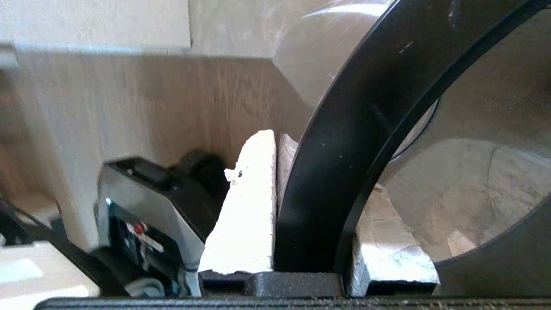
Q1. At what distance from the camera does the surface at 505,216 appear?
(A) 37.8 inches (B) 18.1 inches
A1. B

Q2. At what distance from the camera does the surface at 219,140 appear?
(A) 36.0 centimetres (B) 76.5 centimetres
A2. B

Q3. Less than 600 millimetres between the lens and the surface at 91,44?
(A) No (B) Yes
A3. A

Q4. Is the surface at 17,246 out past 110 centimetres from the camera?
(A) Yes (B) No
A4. B

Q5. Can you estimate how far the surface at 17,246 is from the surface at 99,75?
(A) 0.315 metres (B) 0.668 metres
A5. B

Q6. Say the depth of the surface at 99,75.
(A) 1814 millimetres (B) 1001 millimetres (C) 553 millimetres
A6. B

